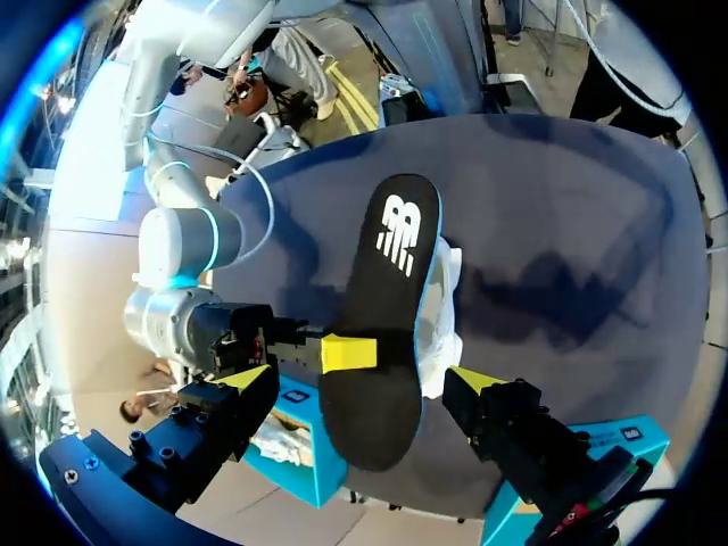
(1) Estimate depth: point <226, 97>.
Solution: 1.140 m
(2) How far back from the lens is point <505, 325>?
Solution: 0.369 m
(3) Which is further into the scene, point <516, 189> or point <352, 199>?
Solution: point <352, 199>
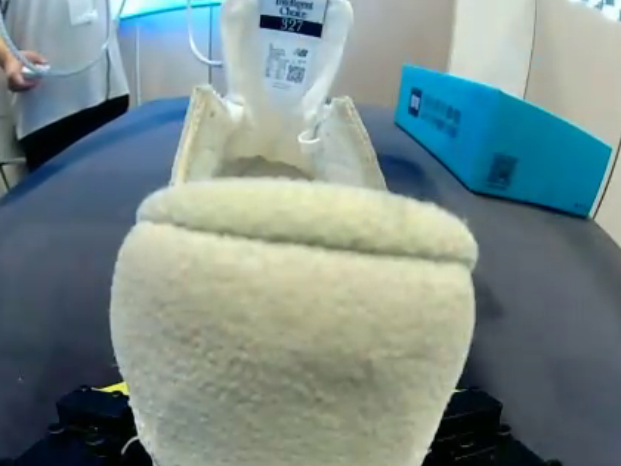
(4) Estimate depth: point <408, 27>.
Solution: 1.360 m
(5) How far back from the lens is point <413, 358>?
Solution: 0.046 m
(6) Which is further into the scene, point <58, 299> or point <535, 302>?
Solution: point <535, 302>
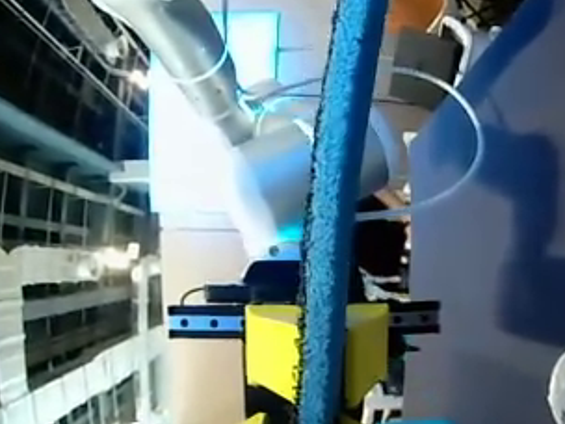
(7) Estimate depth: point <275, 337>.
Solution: 0.107 m
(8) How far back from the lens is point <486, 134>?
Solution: 0.577 m
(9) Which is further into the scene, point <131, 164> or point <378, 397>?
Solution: point <131, 164>
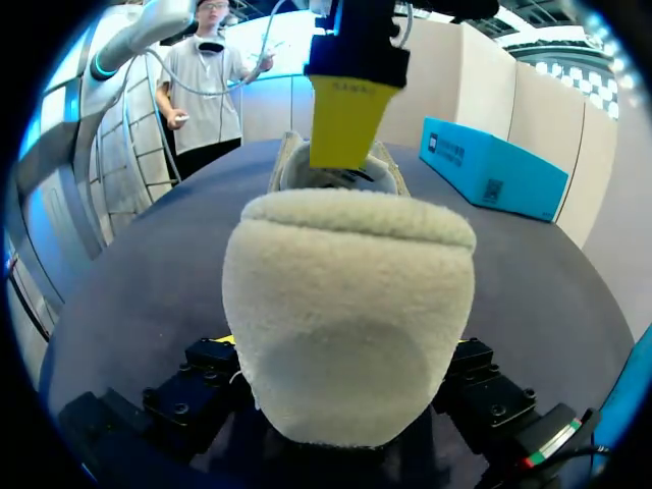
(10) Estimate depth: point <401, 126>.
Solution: 1.506 m
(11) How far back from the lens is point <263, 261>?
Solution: 0.047 m
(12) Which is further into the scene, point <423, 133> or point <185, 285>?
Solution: point <423, 133>
